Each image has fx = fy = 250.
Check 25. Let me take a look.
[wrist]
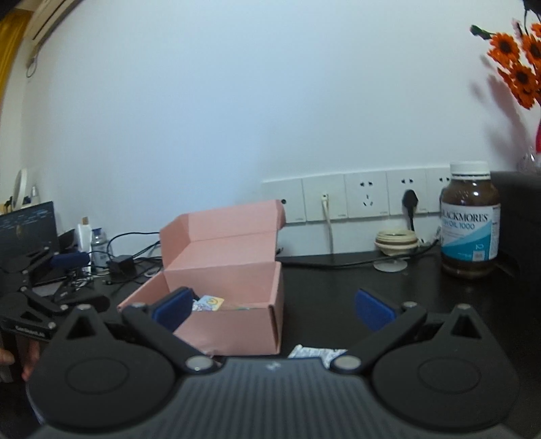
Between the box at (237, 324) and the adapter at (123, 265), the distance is 46.4 centimeters.
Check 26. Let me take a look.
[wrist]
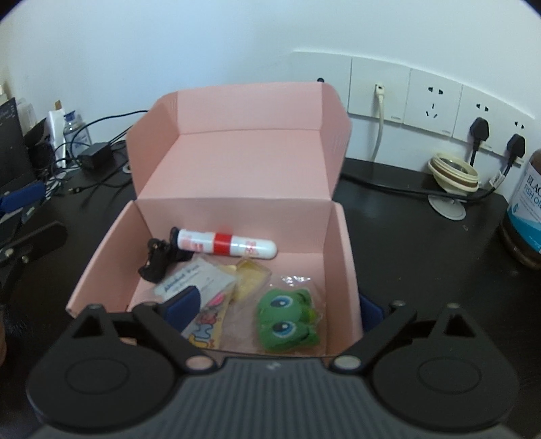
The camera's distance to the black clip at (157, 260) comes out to 19.0 centimeters.
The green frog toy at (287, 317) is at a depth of 15.5 centimeters.
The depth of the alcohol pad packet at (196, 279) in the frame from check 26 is 18.2 centimeters.
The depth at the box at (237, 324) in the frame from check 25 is 21.9 centimeters.
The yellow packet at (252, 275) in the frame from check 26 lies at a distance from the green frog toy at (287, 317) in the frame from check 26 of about 5.0 centimeters.
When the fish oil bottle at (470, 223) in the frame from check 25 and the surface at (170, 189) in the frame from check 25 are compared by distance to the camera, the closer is the fish oil bottle at (470, 223) in the frame from check 25.
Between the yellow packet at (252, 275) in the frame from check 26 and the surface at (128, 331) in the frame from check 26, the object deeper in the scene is the yellow packet at (252, 275) in the frame from check 26.
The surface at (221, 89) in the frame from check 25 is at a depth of 50.8 centimeters.
